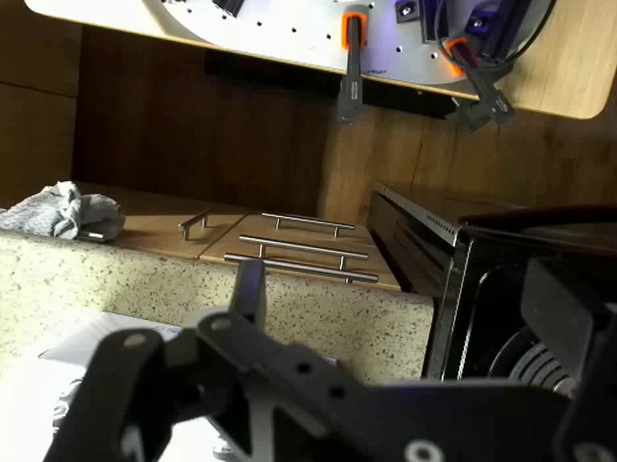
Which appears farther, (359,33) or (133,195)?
(133,195)

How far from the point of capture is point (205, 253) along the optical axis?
65.5 centimetres

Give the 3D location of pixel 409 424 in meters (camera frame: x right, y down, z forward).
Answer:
(0.016, 0.030, 0.075)

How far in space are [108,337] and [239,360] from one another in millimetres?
32

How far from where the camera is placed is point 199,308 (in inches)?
21.75

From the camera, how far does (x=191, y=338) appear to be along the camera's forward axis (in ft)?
0.38

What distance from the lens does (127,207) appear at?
1.03 metres

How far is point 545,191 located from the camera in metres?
1.36

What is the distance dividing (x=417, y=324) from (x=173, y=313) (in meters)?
0.28

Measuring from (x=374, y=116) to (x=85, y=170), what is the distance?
83.3 centimetres

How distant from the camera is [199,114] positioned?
134.8cm

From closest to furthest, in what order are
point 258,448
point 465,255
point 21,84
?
1. point 258,448
2. point 465,255
3. point 21,84

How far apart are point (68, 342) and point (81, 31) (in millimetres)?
1042

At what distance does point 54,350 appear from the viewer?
449 millimetres

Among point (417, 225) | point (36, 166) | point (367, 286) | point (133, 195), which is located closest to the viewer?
point (367, 286)

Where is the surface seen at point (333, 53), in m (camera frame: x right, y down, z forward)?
(0.029, -0.201, 0.545)

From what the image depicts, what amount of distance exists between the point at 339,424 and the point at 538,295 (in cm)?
10.1

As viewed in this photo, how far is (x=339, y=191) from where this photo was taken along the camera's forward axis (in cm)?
137.2

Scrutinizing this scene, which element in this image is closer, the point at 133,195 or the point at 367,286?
the point at 367,286

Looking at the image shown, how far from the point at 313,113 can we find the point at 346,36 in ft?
2.67

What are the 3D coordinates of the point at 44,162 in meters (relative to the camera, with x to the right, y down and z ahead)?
(-0.636, -0.166, 1.161)

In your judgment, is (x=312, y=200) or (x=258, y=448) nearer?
(x=258, y=448)

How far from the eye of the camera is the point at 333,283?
557mm
